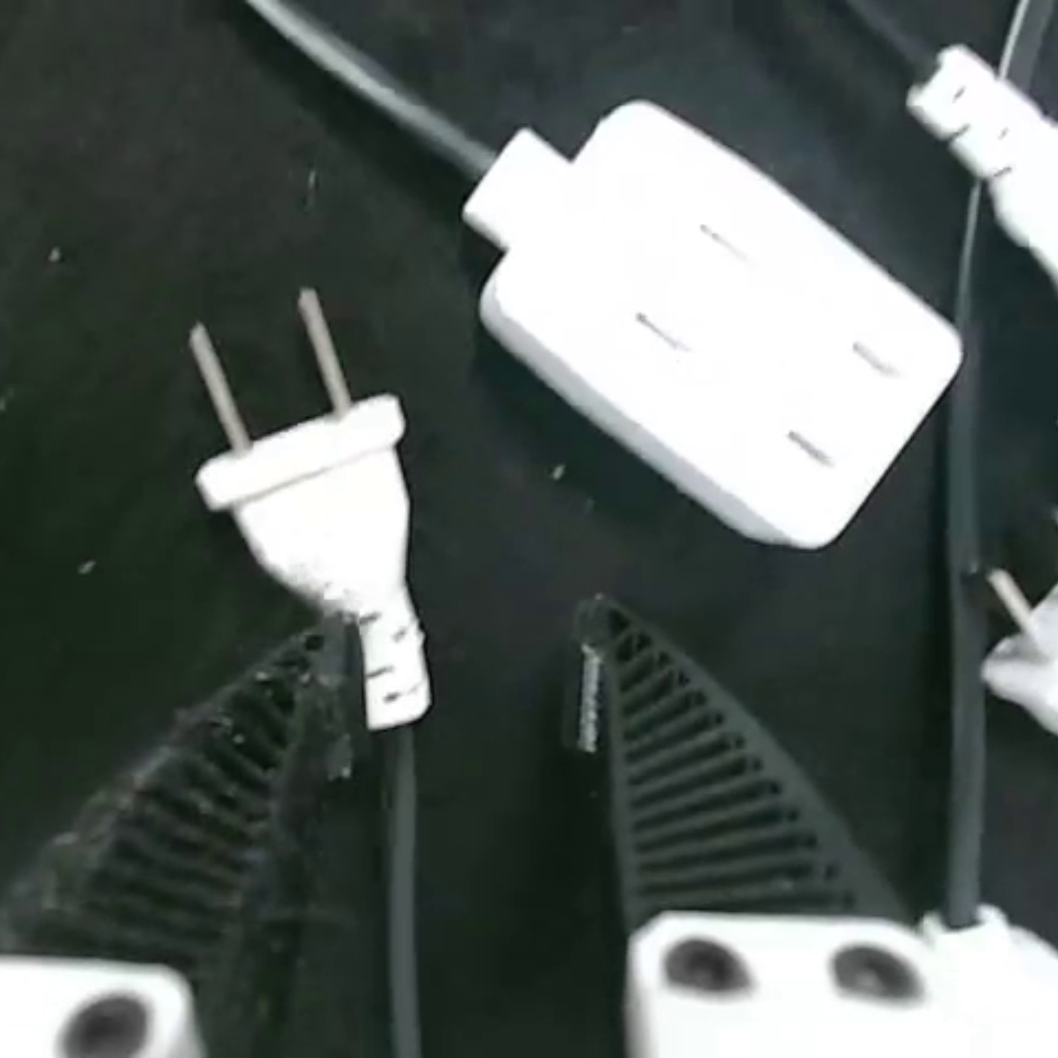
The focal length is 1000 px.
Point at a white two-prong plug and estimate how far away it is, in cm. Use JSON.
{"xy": [316, 494], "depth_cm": 11.8}
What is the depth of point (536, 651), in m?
0.133
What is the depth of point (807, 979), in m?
0.074
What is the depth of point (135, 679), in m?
0.127
